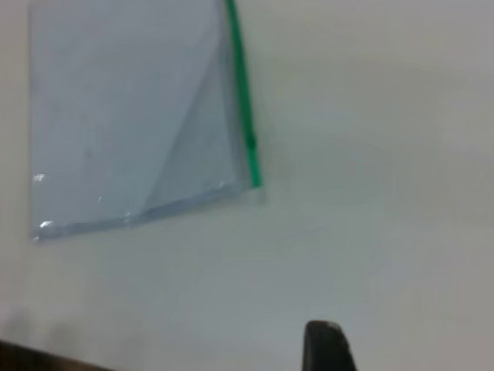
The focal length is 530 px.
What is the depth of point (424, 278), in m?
0.436
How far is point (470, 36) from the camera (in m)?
0.496
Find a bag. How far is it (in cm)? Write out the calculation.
Pixel: (130, 114)
Opposite edges: (29, 120), (252, 118)
Apparent size = √((252 - 29)² + (120 - 118)²) = 223 px
Actual size ≈ 24.2 cm
Distance from the camera = focal length · actual size / apparent size = 530 · 24.2 / 223 = 57.5 cm
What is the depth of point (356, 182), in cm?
47.3
